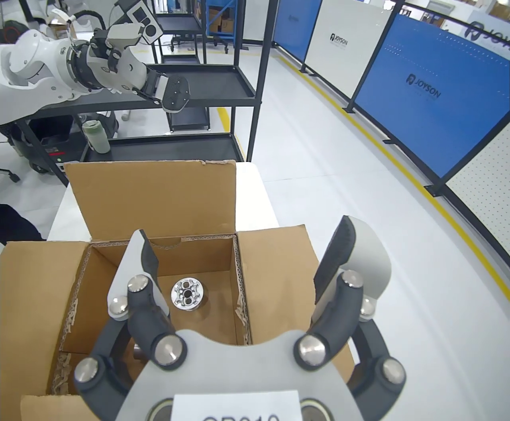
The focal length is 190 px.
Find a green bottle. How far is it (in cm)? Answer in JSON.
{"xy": [95, 135], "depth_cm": 86.0}
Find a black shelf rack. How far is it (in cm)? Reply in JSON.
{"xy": [207, 83], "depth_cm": 73.9}
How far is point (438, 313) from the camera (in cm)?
102.1
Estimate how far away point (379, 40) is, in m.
1.88
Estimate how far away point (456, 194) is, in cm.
155.1
